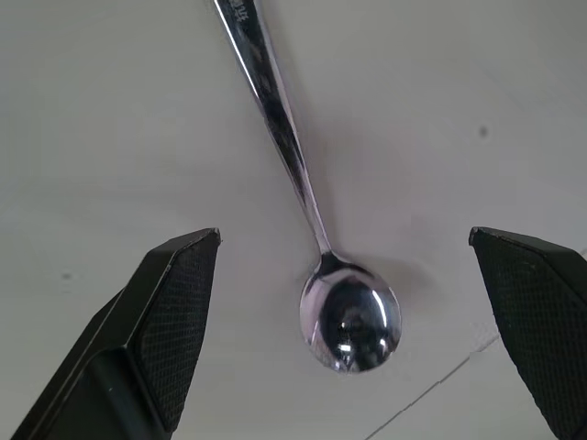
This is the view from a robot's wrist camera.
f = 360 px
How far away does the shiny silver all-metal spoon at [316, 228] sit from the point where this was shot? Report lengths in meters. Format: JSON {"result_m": 0.130}
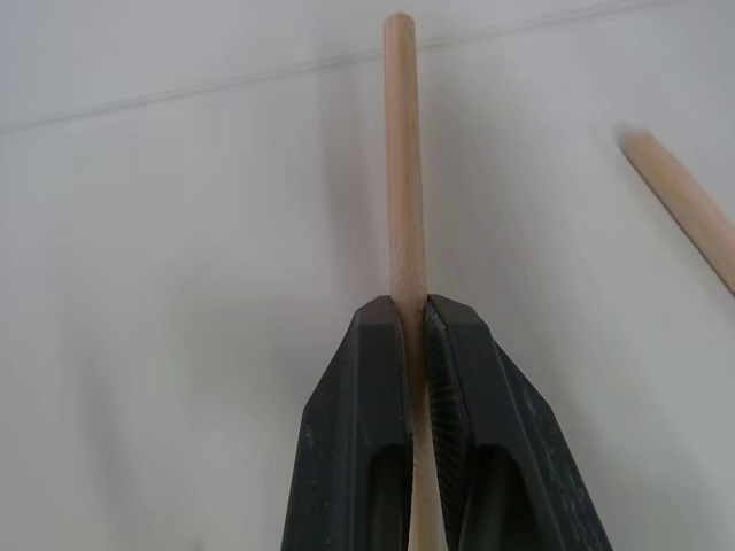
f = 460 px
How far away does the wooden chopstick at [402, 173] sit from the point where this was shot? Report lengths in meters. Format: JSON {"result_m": 0.102}
